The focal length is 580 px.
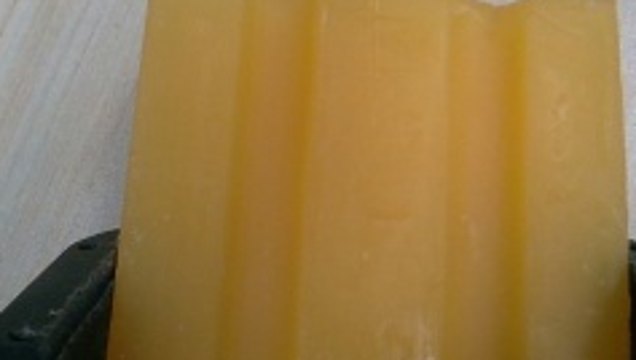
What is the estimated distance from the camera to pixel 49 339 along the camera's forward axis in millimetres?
62

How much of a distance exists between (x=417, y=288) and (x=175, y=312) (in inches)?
1.16

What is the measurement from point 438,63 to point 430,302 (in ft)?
0.104

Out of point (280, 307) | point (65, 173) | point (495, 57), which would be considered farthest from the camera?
point (65, 173)

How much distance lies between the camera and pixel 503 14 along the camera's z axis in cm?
9.2

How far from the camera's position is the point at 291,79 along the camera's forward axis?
0.247 ft

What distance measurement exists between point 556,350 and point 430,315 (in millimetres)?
16

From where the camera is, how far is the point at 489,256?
0.071 m

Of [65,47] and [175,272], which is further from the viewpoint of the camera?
[65,47]

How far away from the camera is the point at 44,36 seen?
12.2 cm

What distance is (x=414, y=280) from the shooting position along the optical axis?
0.228 ft

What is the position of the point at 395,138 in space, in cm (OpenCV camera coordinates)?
(1.0, -0.5, 7.3)

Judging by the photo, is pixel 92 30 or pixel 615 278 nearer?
pixel 615 278

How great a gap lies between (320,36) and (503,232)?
0.110 feet

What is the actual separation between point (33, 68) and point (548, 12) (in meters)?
0.098

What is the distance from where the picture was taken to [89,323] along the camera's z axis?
70 mm

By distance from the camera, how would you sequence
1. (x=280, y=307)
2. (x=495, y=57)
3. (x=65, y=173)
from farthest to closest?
(x=65, y=173) → (x=495, y=57) → (x=280, y=307)

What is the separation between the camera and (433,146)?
7.3cm

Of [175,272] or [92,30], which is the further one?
[92,30]

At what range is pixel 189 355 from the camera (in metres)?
0.068

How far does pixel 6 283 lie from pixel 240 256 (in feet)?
0.213

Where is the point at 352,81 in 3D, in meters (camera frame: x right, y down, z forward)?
(0.004, -0.012, 0.074)

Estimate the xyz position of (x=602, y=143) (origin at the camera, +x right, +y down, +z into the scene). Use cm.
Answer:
(4.0, -0.5, 8.3)
